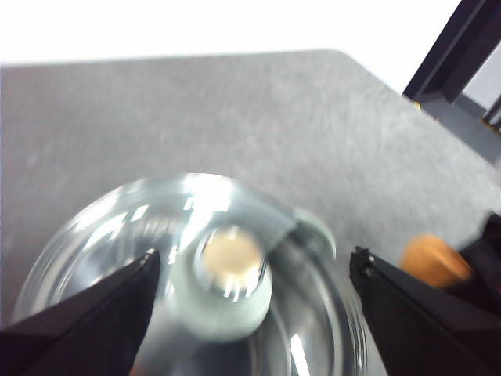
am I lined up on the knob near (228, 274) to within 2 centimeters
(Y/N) N
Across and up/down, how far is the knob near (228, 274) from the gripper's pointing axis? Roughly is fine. Left: 2 centimeters, down: 5 centimeters
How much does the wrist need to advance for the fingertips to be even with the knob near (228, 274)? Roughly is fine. About 7 centimeters
